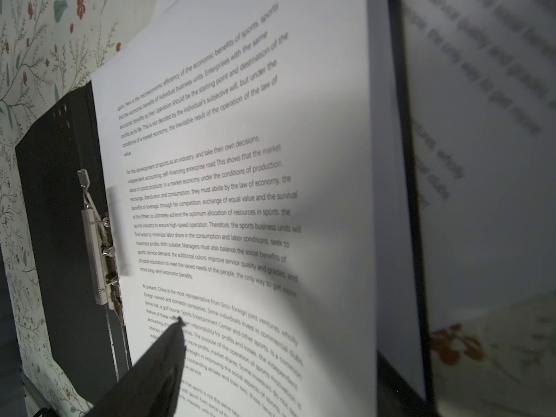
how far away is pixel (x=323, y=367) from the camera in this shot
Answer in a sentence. The range from the camera to pixel (x=323, y=367) is 11.0 cm.
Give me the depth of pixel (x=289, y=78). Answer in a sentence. From where the picture was taken, pixel (x=289, y=78) is about 9.9 cm away.
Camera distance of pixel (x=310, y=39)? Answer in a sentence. The distance between the lens and pixel (x=310, y=39) is 9.2 cm.
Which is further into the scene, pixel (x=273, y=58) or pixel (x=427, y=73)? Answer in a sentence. For pixel (x=273, y=58) versus pixel (x=427, y=73), the deeper object is pixel (x=273, y=58).
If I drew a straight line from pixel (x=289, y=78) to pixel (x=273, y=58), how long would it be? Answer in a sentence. distance from pixel (x=289, y=78) to pixel (x=273, y=58) is roughly 1.2 cm
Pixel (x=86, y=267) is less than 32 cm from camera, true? yes
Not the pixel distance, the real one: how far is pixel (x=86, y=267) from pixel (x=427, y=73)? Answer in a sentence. A string stretched from pixel (x=86, y=267) to pixel (x=427, y=73) would measure 30.3 cm.
